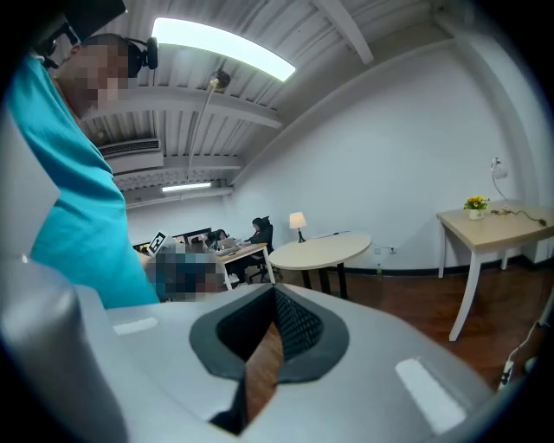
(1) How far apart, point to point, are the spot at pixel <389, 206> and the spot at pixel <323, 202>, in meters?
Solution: 0.975 meters
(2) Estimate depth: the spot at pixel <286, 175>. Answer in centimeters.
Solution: 255.4 centimeters
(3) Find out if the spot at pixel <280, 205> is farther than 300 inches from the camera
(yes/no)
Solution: no
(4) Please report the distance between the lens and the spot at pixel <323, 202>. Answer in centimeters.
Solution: 206.2 centimeters
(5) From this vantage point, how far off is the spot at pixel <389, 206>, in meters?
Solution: 1.329 meters
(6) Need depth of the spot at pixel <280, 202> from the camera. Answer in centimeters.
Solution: 282.3 centimeters
